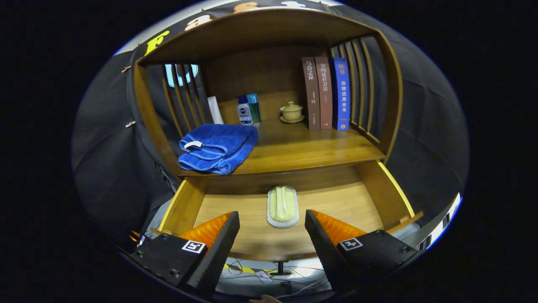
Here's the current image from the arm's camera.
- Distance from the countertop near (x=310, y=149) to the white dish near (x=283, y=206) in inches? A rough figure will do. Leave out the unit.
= 7
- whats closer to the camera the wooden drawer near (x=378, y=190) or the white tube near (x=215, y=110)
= wooden drawer
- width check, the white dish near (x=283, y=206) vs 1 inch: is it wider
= yes
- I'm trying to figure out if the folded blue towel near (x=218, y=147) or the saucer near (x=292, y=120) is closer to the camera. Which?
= folded blue towel
